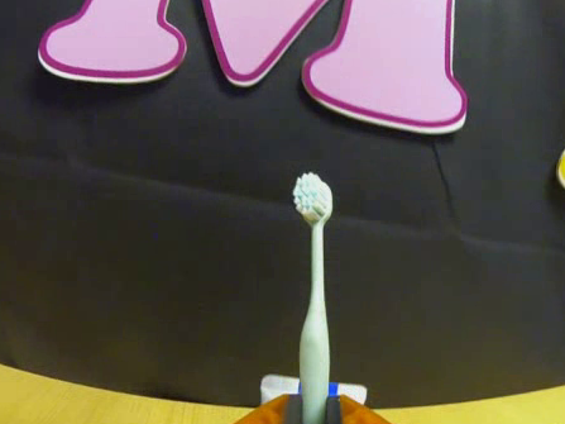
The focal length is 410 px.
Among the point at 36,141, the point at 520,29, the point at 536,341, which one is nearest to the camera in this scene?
the point at 36,141

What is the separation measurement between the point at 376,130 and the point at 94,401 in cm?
39.3

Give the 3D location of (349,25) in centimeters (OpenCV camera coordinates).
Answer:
(5.3, -17.8, 30.4)

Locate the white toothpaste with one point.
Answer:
(276, 384)

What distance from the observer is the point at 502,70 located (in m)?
0.328

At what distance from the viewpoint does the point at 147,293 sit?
32.4 centimetres

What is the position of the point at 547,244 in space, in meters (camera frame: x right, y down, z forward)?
(0.275, 0.038, 0.354)

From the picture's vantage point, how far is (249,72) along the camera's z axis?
0.299 meters

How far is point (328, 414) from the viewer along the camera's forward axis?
11.7 cm

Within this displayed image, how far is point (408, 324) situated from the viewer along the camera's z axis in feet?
1.141

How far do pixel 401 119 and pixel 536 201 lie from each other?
174 mm

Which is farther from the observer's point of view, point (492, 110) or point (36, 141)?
point (492, 110)

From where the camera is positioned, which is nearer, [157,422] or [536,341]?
[157,422]

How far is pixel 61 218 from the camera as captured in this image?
0.998 ft

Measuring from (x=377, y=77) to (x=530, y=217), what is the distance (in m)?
0.217

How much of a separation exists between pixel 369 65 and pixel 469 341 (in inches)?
12.36

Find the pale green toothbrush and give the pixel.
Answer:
(314,287)

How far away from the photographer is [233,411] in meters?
0.357

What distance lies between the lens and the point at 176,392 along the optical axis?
35.2cm
